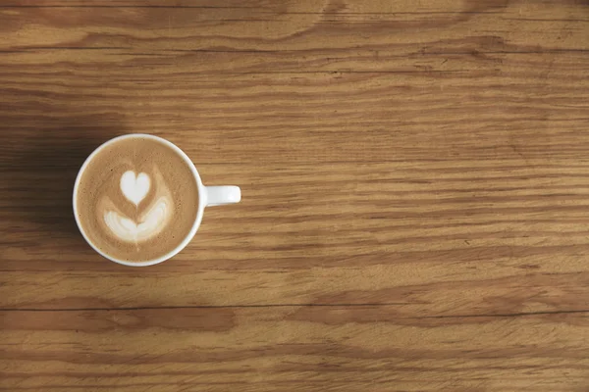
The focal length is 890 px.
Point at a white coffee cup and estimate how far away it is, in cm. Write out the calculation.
Position in the image: (204, 198)
Edges: (73, 202), (240, 196)
Apparent span = √((240 − 73)² + (202 − 196)²) = 167 px
Actual span ≈ 11.5 cm
Depth = focal length × actual span ÷ apparent span = 890 × 11.5 ÷ 167 = 61.3 cm
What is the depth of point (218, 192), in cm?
61.6
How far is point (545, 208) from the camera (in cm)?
66.5
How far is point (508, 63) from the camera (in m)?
0.673
